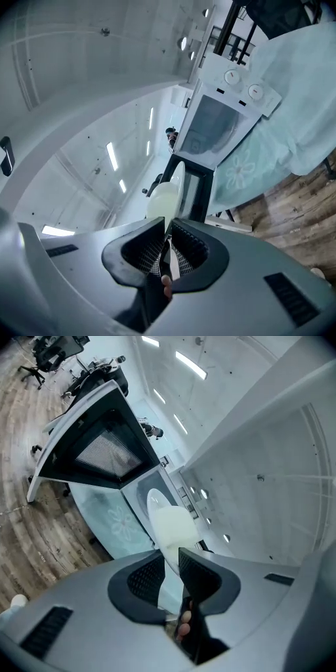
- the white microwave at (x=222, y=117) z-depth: 30 centimetres
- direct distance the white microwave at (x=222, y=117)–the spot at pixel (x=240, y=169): 19 centimetres
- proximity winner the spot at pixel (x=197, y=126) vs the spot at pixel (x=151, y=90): the spot at pixel (x=197, y=126)
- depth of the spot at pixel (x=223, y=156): 41 centimetres
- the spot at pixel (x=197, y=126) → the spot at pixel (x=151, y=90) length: 251 centimetres
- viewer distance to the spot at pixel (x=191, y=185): 45 centimetres
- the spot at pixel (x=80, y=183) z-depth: 266 centimetres
